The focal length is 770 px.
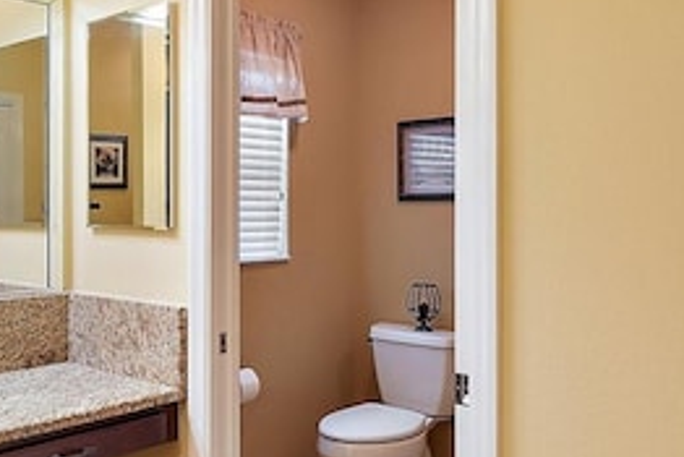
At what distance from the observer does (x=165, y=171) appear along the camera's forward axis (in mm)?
2201

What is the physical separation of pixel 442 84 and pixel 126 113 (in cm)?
168

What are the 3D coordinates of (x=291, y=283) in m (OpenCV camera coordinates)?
(-0.24, 0.24, 3.46)

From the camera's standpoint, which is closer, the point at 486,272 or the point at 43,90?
the point at 486,272

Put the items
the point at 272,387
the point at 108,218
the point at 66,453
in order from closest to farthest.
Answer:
the point at 66,453 < the point at 108,218 < the point at 272,387

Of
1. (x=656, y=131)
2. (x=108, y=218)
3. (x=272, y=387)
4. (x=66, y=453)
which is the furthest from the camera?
(x=272, y=387)

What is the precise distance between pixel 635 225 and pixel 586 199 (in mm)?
98

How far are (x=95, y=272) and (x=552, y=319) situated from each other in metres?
1.43

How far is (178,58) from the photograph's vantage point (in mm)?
2166

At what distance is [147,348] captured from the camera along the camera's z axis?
2238 millimetres

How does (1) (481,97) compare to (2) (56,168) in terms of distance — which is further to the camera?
(2) (56,168)

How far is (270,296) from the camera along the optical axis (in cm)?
336

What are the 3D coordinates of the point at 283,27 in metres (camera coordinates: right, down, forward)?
(-0.27, -0.86, 3.31)

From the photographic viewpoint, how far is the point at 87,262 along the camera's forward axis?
7.97 ft

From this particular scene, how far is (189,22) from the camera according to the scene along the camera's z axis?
2129 mm

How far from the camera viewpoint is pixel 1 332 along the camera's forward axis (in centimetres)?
226

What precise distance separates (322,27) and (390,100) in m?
0.46

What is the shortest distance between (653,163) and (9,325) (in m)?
1.81

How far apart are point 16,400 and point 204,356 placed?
0.53 metres

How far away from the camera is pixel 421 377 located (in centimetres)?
334

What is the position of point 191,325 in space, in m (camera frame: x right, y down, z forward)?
(-0.43, 0.27, 2.15)

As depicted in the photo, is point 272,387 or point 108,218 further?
point 272,387

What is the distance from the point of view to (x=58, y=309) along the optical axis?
7.95 ft
